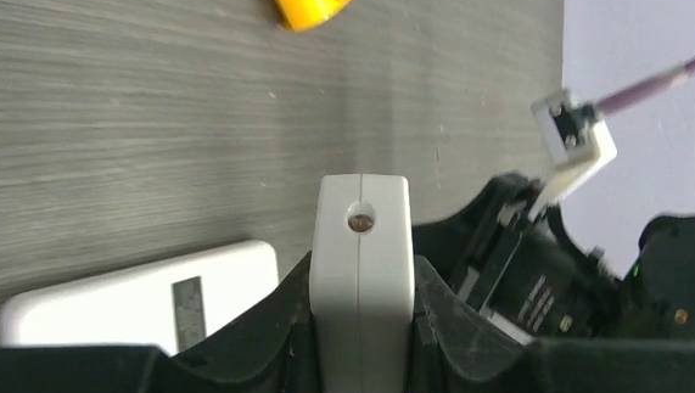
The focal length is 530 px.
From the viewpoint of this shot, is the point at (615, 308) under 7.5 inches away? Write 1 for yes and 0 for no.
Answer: 0
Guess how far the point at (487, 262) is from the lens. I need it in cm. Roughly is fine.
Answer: 30 centimetres
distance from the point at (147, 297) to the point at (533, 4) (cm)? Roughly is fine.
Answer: 60 centimetres
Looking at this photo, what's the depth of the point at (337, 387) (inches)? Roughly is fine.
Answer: 4 inches
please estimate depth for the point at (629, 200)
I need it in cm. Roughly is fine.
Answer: 74 centimetres
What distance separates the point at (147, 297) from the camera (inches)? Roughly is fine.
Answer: 9 inches
